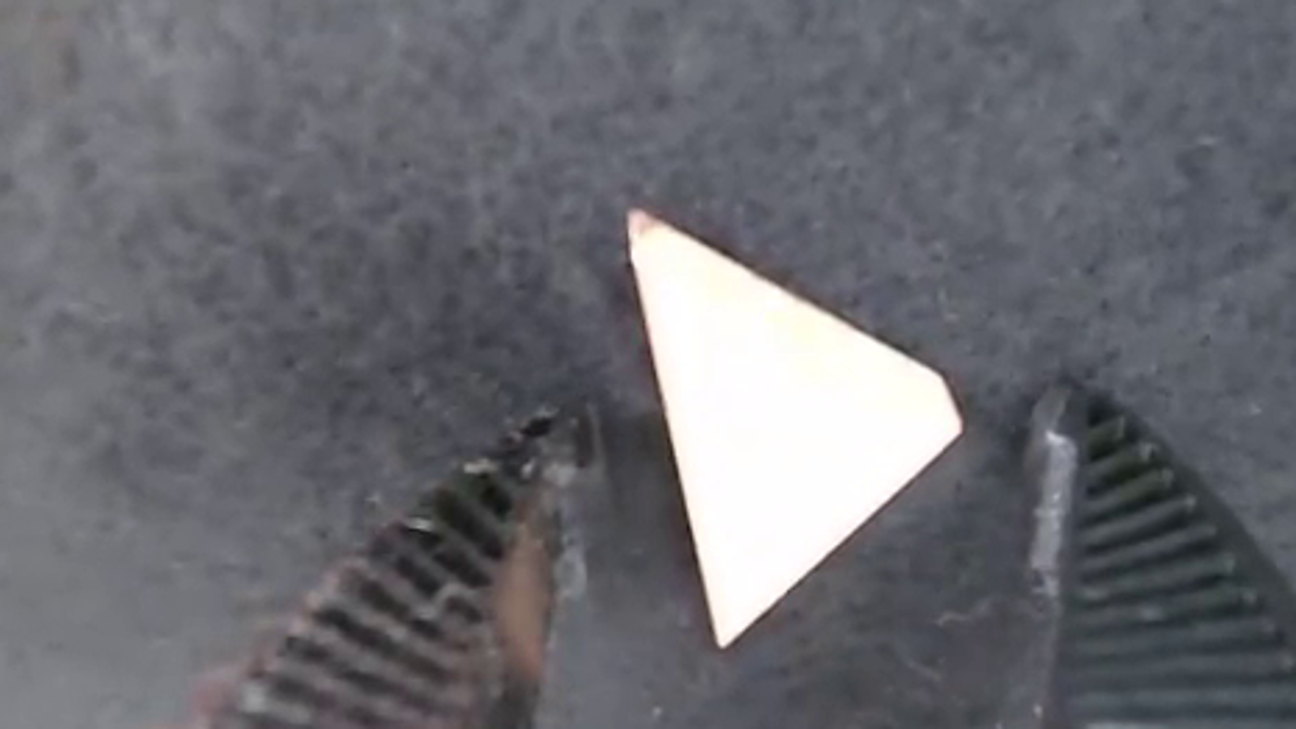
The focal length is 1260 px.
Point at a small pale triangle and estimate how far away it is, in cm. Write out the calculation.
Pixel: (788, 415)
Opposite edges: (670, 431), (934, 372)
Apparent size = √((934 - 670)² + (431 - 372)²) = 271 px
Physical size ≈ 2.5 cm
Depth = focal length · physical size / apparent size = 1260 · 2.5 / 271 = 11.6 cm
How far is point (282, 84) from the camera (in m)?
0.103
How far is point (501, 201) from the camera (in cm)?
10.8
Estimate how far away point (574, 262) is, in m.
0.111
